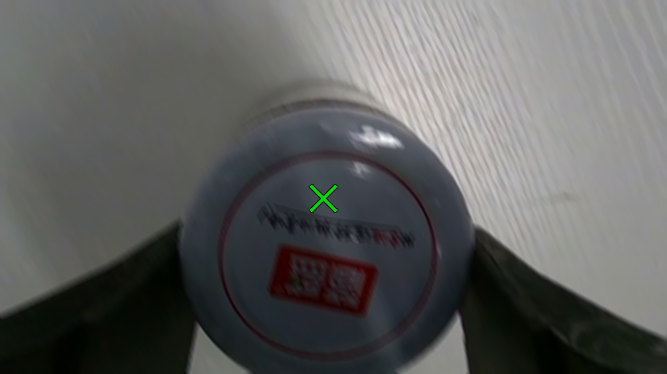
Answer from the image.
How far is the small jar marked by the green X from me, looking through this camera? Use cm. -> 11.3 centimetres
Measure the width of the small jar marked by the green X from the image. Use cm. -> 5.8 centimetres
